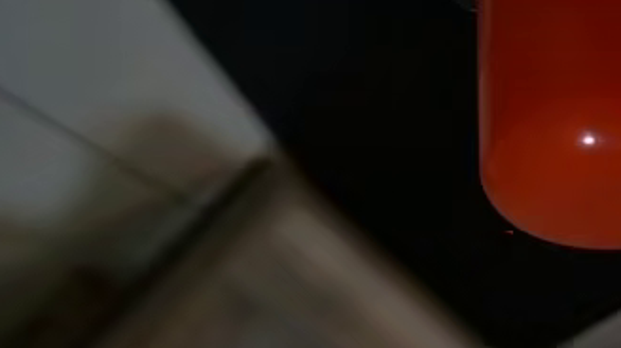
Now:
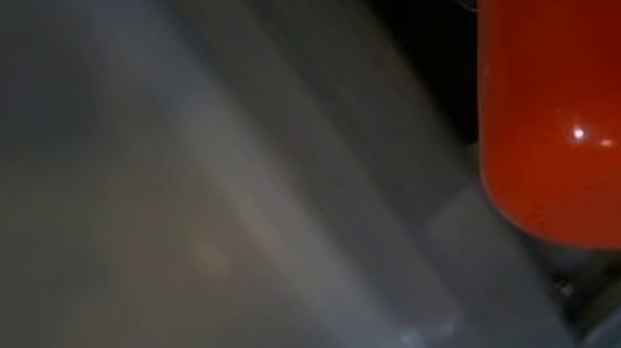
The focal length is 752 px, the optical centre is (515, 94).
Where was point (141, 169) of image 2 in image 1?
out of view
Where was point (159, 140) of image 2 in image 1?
out of view
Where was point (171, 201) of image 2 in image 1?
out of view
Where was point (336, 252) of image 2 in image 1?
out of view
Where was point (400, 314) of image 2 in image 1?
out of view
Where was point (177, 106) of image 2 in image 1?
out of view
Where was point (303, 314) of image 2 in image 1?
out of view
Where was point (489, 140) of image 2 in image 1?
on the gripper
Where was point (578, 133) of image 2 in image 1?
moved
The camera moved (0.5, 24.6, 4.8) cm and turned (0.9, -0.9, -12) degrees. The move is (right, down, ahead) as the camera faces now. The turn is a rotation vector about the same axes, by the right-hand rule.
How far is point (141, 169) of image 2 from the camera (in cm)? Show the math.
In image 1: out of view, so can't triangulate
Depth ≈ 34.2 cm
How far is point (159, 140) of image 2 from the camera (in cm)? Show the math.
In image 1: out of view, so can't triangulate
Depth ≈ 36.1 cm
